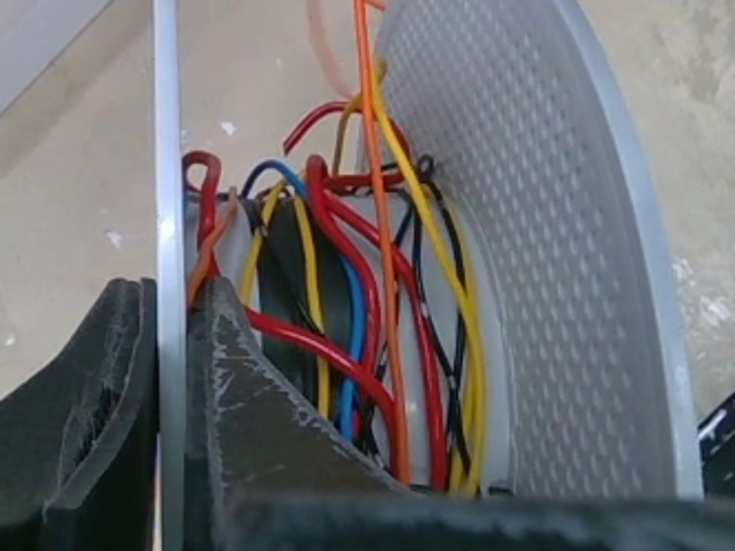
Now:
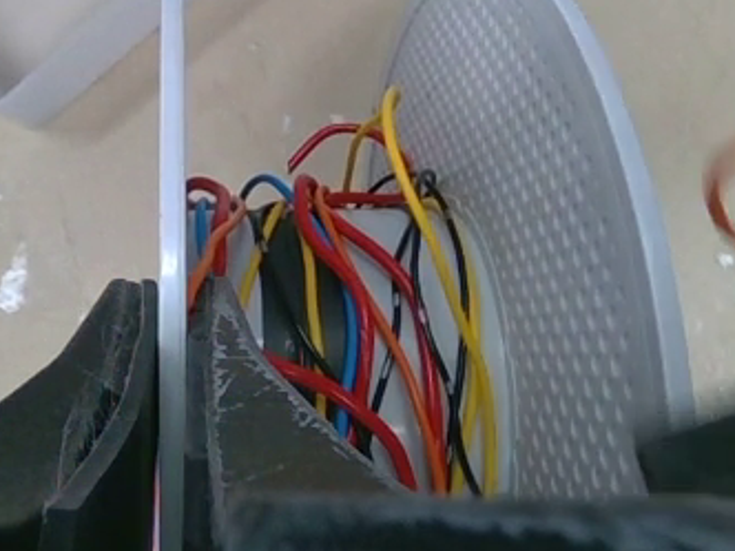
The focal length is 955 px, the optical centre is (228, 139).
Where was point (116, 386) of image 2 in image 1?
on the gripper
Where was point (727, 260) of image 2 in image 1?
hidden
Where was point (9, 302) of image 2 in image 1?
out of view
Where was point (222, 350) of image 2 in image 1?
on the gripper
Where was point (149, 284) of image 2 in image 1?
on the gripper
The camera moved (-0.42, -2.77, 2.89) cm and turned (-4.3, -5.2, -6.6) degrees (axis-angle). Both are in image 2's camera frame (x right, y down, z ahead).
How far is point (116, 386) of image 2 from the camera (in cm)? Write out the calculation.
Same point in image 1: it moves with the camera, so can't triangulate
Depth ≈ 9.7 cm
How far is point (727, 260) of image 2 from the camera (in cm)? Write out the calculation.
Same point in image 1: hidden, so can't triangulate
Depth ≈ 38.0 cm
